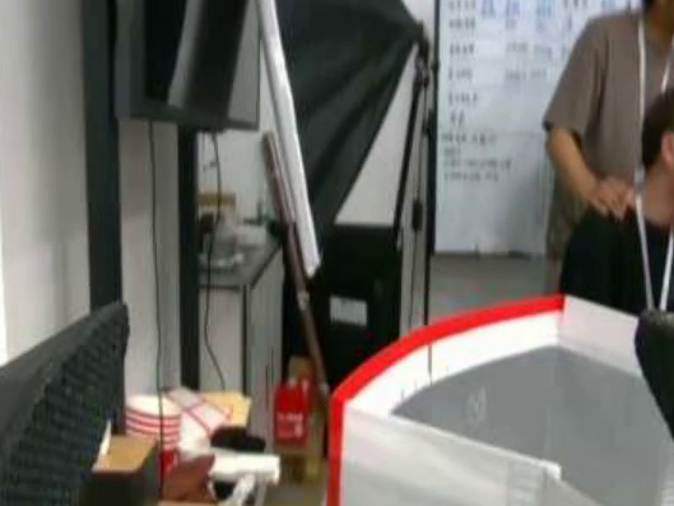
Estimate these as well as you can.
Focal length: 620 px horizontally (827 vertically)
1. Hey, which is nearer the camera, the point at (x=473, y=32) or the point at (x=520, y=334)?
the point at (x=520, y=334)
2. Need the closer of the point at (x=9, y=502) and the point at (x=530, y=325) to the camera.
the point at (x=9, y=502)
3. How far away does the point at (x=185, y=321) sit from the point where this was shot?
4.8 feet
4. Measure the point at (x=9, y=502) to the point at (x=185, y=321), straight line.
4.7 feet
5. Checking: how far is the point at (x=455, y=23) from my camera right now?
8.1 feet
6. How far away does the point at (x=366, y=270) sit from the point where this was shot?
9.1 feet
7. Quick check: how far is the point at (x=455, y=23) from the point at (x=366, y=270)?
2.8 feet
